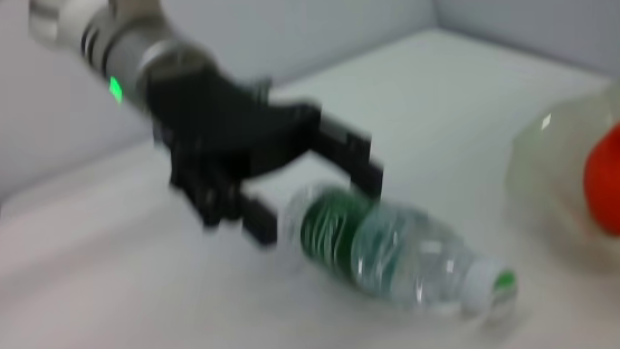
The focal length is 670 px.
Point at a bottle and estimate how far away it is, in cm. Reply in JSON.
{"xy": [402, 256], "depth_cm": 40.7}
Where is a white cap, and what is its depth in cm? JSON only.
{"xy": [488, 292], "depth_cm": 37.2}
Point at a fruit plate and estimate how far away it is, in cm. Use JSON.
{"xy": [551, 150], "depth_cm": 49.4}
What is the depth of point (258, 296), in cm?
48.9
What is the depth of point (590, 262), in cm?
43.0
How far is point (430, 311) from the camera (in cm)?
42.7
